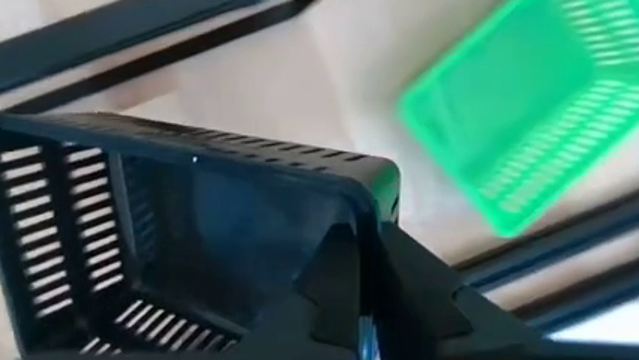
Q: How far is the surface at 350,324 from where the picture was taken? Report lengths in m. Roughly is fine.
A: 0.06 meters or so.
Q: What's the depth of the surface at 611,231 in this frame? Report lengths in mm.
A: Looks like 367 millimeters.
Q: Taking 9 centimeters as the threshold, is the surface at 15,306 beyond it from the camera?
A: Yes
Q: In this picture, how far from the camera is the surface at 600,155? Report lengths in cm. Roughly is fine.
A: Approximately 32 centimeters.
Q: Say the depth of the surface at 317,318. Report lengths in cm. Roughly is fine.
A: 6 centimeters or so.
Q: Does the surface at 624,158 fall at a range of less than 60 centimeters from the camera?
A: Yes
